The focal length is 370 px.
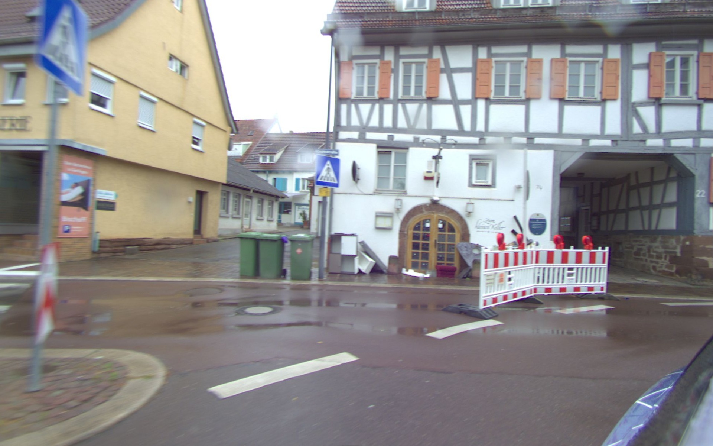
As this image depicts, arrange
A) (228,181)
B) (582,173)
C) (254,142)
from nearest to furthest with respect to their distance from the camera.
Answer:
1. (582,173)
2. (228,181)
3. (254,142)

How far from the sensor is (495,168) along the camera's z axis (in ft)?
35.4

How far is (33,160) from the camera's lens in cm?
1207

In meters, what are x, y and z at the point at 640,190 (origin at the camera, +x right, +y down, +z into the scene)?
(9.90, -0.95, 12.63)

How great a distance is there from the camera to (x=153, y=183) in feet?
47.4

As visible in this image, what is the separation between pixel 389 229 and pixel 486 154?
3554mm

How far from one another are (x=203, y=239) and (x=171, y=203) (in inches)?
107

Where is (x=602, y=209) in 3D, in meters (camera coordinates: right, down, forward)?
(10.23, -0.35, 15.01)

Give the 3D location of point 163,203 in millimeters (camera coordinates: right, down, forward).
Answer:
(-7667, -589, 15031)

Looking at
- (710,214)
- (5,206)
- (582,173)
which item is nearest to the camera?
(710,214)

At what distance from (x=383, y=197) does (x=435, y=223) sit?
5.67 feet

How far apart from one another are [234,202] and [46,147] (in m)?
12.9

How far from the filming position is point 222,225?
2191cm

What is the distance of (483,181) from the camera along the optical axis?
10.9m

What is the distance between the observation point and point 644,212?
488 inches

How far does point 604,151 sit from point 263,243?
9923mm

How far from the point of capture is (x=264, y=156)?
41.2 metres

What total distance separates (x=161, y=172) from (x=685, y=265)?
1802cm

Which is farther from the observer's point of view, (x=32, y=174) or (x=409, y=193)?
(x=32, y=174)

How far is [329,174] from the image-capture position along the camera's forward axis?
923 centimetres

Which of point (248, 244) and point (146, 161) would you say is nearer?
point (248, 244)

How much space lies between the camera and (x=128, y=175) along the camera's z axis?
43.6 feet

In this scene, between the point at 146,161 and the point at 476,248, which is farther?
the point at 146,161
